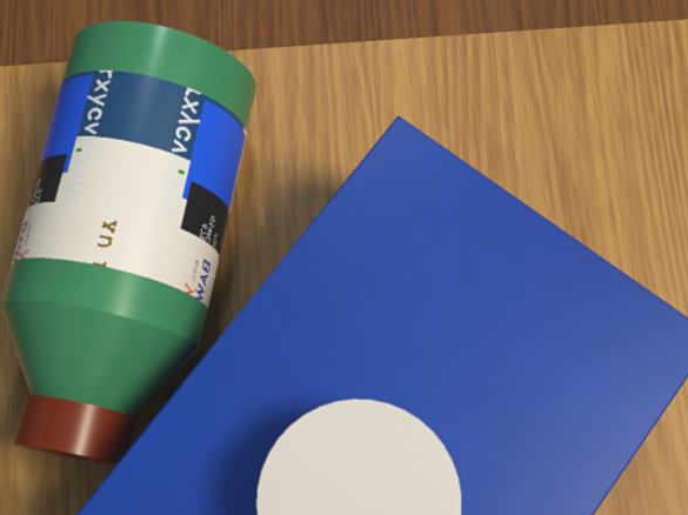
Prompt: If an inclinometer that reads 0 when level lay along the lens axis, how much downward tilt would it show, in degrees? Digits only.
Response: 74

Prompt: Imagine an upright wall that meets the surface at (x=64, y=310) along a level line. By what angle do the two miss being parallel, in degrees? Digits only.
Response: 57

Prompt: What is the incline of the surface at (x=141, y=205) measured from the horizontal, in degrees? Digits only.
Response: 18

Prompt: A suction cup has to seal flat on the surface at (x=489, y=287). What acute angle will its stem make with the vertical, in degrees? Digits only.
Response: 0

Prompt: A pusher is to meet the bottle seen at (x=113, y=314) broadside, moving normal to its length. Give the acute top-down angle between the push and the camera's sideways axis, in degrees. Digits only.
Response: 8

